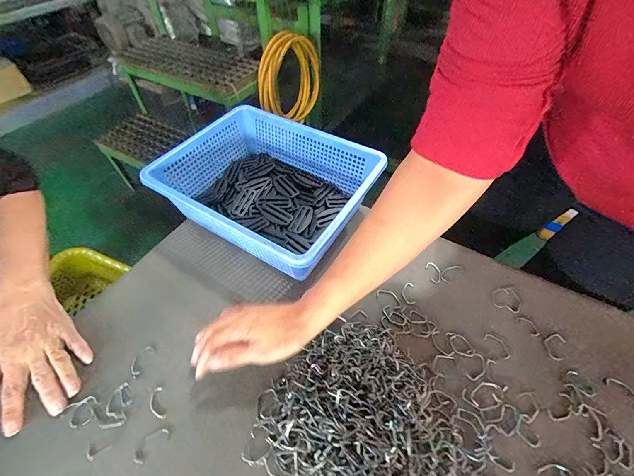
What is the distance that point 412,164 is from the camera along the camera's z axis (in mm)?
291

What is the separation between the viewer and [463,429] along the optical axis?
1.026ft

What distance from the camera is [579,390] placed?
1.104 ft

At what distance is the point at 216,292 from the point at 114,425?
0.18 metres

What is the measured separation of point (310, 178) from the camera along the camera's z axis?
537 millimetres

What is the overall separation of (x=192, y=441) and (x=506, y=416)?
34.3 cm

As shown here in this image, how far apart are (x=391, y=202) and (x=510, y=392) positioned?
0.26 metres

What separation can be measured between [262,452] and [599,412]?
37.0cm

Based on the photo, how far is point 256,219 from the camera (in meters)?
0.48

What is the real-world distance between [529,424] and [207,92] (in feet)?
4.05

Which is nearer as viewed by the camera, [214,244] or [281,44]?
[214,244]

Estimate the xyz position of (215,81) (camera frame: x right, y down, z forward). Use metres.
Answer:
(-0.386, -0.595, 1.113)

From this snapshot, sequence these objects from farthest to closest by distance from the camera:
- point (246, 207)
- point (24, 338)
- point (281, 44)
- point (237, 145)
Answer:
point (281, 44) > point (237, 145) > point (246, 207) > point (24, 338)

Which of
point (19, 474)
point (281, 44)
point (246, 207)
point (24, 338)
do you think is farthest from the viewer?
point (281, 44)

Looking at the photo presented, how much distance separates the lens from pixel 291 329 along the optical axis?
0.30 metres

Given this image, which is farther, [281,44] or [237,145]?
[281,44]

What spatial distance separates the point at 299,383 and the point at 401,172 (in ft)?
0.85

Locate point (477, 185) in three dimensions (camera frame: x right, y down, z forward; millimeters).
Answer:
(155, -50, 283)

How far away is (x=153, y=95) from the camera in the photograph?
1515mm

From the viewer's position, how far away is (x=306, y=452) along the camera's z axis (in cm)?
29.5

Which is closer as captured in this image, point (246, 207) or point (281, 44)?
point (246, 207)

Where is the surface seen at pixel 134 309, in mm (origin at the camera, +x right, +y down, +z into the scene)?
(-253, 99, 403)

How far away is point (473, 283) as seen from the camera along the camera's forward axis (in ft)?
1.40
